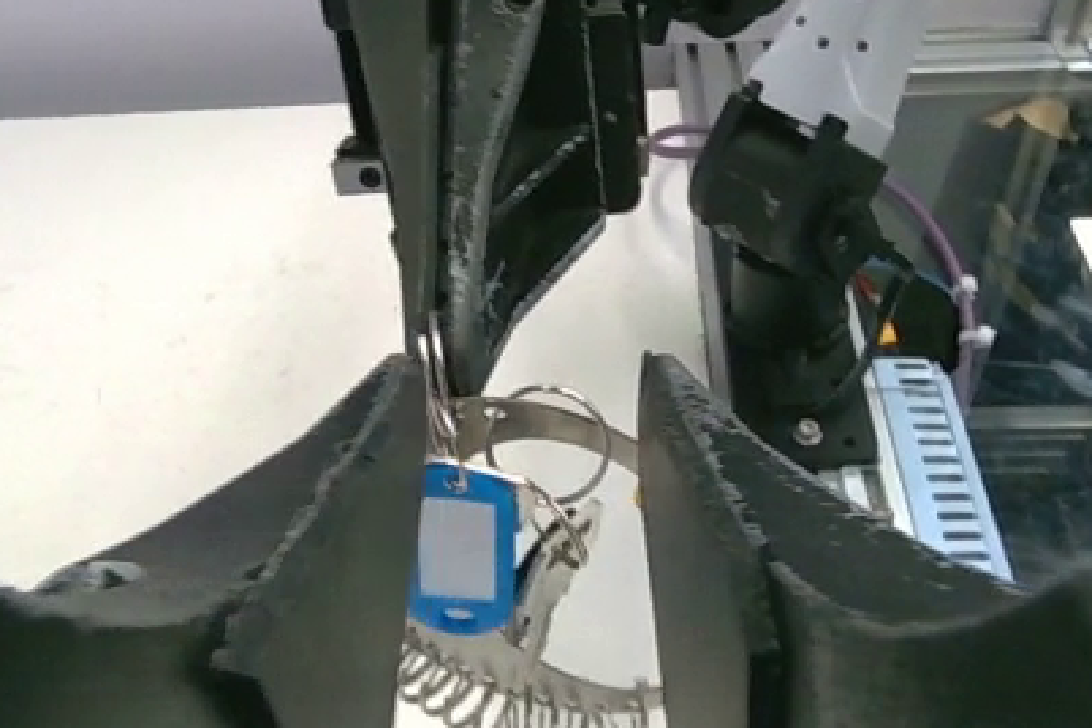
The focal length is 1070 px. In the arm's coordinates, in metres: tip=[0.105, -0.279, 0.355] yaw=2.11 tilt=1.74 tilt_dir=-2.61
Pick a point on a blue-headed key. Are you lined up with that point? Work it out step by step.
Blue-headed key: at (463, 563)
Where the gripper would land if lowered vertically: below the image
Gap right in the image ≈ -0.018 m
Gap up in the image ≈ 0.006 m
Image right, in the arm's axes = (cos(yaw), sin(yaw)) = (cos(2.11), sin(2.11)) = (-0.513, 0.858)
Image up, in the arm's axes = (-sin(yaw), cos(yaw)) = (-0.858, -0.513)
Move = gap right × image right + gap up × image up = -0.018 × (-0.513, 0.858) + 0.006 × (-0.858, -0.513) = (0.004, -0.019) m
New position = tip + move = (0.105, -0.279) + (0.004, -0.019) = (0.109, -0.298) m
Length of the move = √(0.004² + (-0.019)²) = 0.019 m
Lined up (within 0.02 m)? 0.019 < 0.02, so yes
